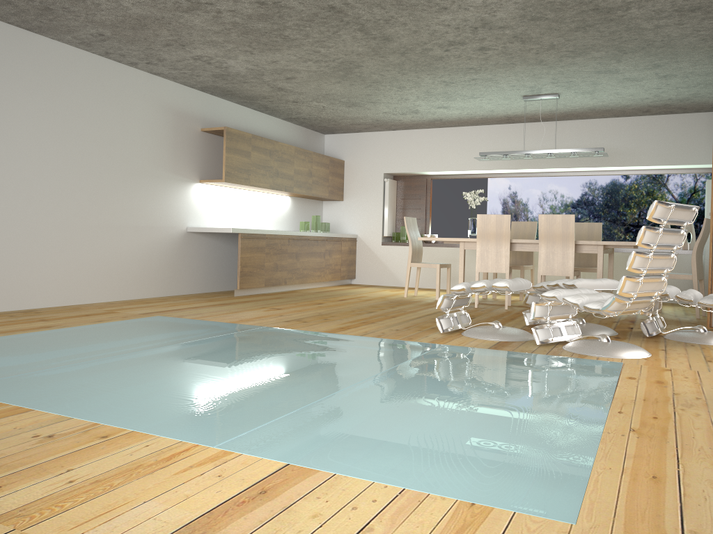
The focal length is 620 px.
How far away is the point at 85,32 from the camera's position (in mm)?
5399

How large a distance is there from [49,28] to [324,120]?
4.32 meters

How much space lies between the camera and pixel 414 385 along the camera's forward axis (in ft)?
9.63

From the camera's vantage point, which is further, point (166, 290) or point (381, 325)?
point (166, 290)

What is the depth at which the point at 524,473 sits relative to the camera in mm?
1831

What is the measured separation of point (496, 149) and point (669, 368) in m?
5.84

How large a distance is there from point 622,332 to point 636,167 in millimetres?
4088

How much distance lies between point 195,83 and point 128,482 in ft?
19.9

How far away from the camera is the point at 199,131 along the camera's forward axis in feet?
24.4

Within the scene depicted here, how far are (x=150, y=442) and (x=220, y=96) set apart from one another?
6.29 m

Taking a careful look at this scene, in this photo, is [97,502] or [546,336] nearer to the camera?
[97,502]

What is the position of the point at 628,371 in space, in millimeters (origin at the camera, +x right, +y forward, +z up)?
(1504, 3414, -682)

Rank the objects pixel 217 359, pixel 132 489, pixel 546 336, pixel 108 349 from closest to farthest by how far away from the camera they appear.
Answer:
pixel 132 489, pixel 217 359, pixel 108 349, pixel 546 336

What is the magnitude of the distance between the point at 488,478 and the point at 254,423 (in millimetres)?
896

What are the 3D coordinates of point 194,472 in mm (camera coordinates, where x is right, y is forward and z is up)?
(-465, 1771, -644)

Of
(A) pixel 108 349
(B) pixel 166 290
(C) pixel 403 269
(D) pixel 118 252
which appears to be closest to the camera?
(A) pixel 108 349

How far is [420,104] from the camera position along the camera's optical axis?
7834 millimetres

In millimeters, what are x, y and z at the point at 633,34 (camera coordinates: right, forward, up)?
(2281, 5074, 1763)

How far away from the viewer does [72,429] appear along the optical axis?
7.00 feet

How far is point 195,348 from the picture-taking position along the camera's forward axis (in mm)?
3777

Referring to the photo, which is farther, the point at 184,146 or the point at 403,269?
the point at 403,269

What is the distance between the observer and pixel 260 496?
1617 mm

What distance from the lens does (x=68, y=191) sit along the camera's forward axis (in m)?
5.82
